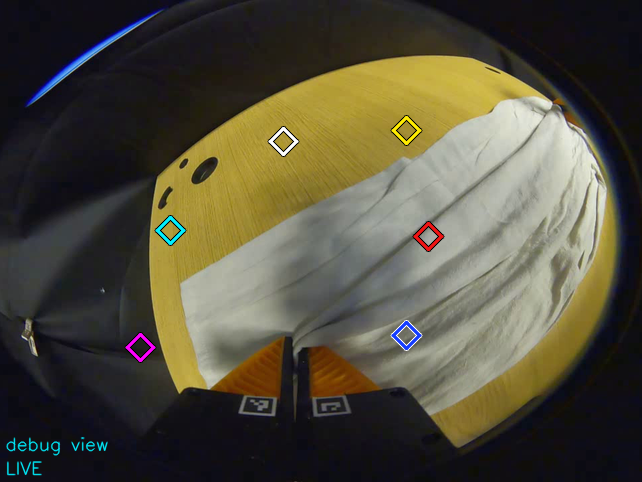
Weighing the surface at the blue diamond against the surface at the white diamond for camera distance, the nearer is the surface at the blue diamond.
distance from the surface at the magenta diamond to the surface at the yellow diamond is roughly 68.4 centimeters
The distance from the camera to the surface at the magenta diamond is 30.6 centimeters.
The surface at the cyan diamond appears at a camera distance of 24.3 centimeters.
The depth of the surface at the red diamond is 13.9 centimeters.
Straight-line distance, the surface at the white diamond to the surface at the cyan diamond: 20.7 centimeters.
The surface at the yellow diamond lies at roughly 20.0 centimeters from the camera.
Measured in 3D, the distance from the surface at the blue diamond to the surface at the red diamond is 7.7 centimeters.
